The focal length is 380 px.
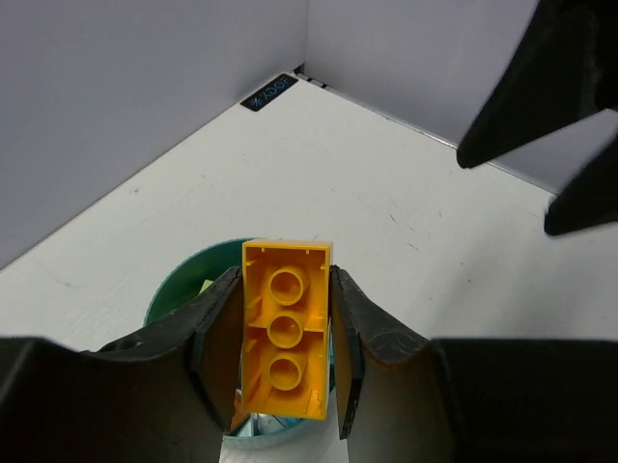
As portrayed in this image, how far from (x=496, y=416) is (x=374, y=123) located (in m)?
0.56

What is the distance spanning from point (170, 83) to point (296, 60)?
26.9 centimetres

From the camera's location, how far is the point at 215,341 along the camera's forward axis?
98 millimetres

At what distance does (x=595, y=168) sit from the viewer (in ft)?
0.40

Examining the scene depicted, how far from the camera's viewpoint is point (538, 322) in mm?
381

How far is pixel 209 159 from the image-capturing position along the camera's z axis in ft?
1.63

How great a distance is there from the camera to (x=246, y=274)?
136 millimetres

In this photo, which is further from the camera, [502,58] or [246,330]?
[502,58]

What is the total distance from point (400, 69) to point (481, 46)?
0.12 m

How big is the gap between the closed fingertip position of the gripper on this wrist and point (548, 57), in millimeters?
147

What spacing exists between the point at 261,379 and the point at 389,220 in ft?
1.10

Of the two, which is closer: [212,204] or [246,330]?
[246,330]

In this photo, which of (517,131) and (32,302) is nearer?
(517,131)

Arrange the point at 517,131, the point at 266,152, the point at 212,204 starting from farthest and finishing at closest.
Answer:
the point at 266,152
the point at 212,204
the point at 517,131

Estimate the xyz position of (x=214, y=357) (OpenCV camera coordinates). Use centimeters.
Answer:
(-2.2, 3.1, 9.7)

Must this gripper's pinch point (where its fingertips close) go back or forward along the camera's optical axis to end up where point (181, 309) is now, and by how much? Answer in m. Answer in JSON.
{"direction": "back", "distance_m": 0.048}

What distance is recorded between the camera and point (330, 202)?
0.46 metres

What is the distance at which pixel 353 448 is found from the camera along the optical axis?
0.09 m

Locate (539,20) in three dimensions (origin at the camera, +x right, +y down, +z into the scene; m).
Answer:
(0.102, -0.092, 0.160)

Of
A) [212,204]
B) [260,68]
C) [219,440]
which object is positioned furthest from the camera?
[260,68]

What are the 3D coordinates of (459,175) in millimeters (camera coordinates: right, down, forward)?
(209, -80, 500)

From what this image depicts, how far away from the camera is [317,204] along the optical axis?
460 mm

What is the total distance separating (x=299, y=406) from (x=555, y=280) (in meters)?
0.39

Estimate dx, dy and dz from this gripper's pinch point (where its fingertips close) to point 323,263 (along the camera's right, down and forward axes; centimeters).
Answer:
(1.3, -0.6, -1.0)

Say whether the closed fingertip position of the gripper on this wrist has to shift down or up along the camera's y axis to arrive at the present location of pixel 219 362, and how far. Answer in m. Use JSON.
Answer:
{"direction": "down", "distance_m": 0.018}

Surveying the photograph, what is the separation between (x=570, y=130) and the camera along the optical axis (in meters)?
0.48

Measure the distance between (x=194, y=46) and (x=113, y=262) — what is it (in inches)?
10.71
